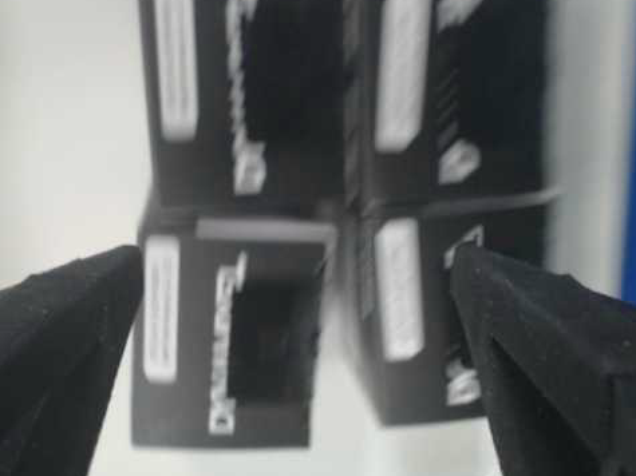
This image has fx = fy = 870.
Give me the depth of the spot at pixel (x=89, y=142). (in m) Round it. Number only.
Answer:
0.26
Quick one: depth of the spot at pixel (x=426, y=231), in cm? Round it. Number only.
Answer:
22
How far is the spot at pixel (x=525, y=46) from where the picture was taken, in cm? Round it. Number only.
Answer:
21
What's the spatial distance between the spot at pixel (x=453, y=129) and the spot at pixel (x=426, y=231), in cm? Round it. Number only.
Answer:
3
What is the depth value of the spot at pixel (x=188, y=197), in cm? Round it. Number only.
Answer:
21
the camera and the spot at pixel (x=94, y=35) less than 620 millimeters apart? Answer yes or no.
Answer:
Yes
